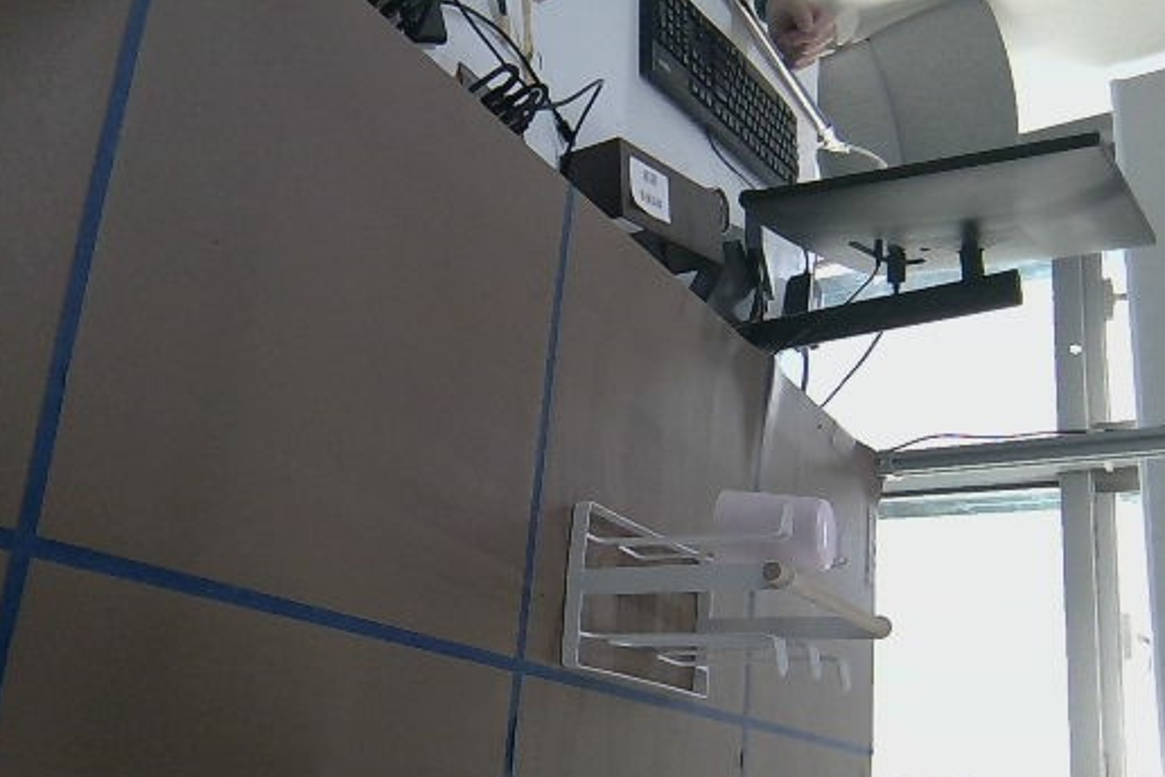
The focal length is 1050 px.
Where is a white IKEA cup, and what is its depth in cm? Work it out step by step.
Position in the image: (741, 513)
Edge pixels: (715, 525), (837, 536)
Size in pixels = √((837 - 715)² + (536 - 525)²) = 122 px
Physical size ≈ 9.4 cm
Depth = focal length · physical size / size in pixels = 1050 · 9.4 / 122 = 80.9 cm
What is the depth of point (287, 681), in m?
0.593
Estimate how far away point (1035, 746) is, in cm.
246.1
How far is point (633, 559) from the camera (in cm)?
90.5
